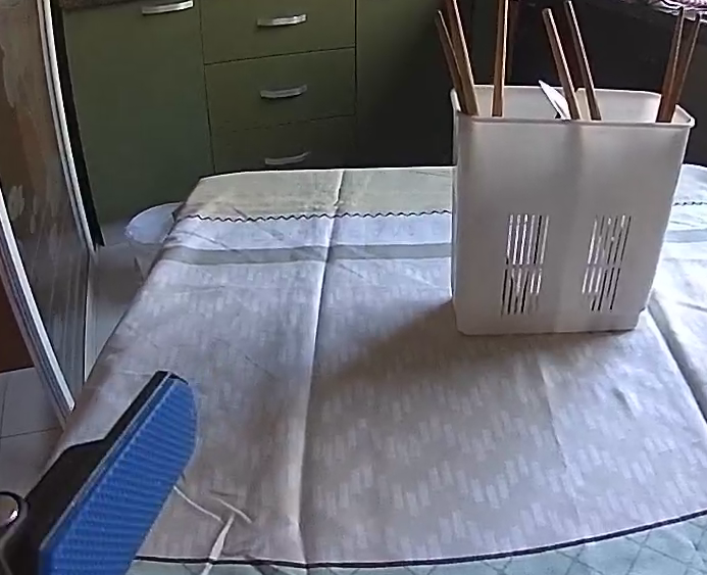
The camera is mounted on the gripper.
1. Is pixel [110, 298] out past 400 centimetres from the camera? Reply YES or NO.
NO
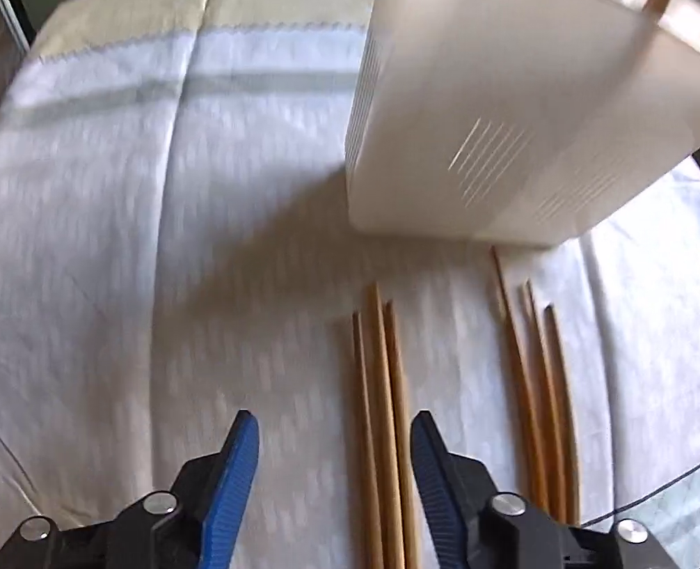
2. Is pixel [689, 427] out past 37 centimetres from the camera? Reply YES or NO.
NO
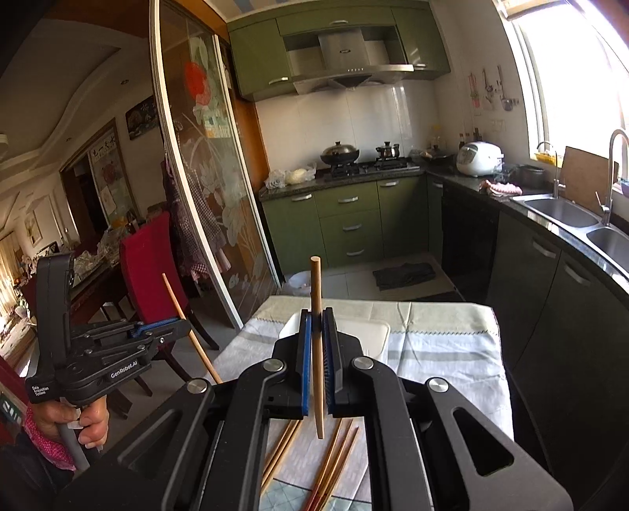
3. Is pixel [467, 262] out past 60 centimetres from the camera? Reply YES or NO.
YES
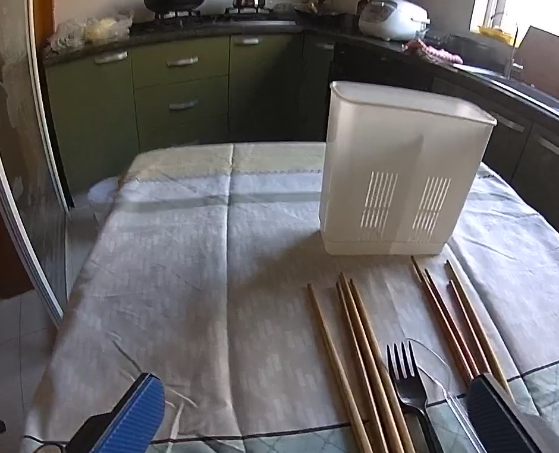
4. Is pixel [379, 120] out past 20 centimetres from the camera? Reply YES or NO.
YES
